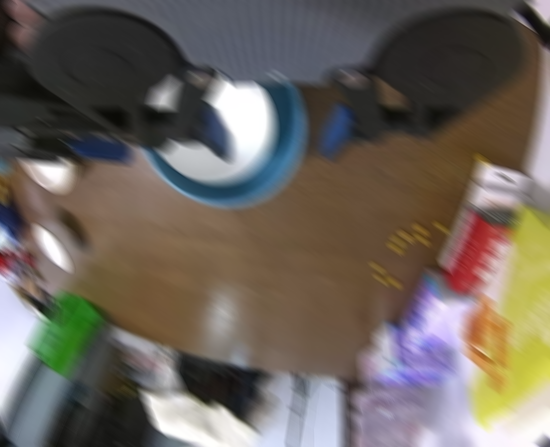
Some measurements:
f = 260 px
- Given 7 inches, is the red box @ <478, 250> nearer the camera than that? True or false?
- False.
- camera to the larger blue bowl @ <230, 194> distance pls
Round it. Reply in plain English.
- Roughly 9 inches from the viewpoint.
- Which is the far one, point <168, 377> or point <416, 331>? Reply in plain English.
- Point <168, 377> is the more distant one.
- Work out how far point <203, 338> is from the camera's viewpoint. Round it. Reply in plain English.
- It's 22 inches away.
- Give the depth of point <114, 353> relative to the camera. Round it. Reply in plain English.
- Looks like 119 inches.
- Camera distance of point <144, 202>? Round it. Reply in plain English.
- Its depth is about 14 inches.
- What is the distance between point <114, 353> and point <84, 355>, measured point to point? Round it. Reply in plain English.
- Estimated: 61 inches.
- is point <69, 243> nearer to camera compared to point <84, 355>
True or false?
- True.
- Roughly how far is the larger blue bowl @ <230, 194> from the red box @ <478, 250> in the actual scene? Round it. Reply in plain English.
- Best guess: 11 inches.
